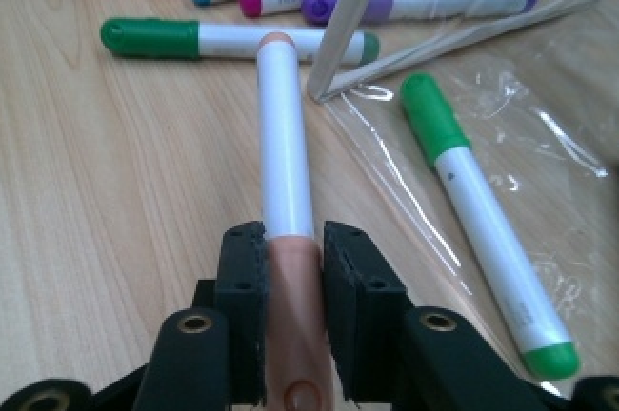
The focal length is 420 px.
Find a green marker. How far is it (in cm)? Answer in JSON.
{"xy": [543, 341], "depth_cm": 13.4}
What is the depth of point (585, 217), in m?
0.173
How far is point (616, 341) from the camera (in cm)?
14.7
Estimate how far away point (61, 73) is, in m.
0.198
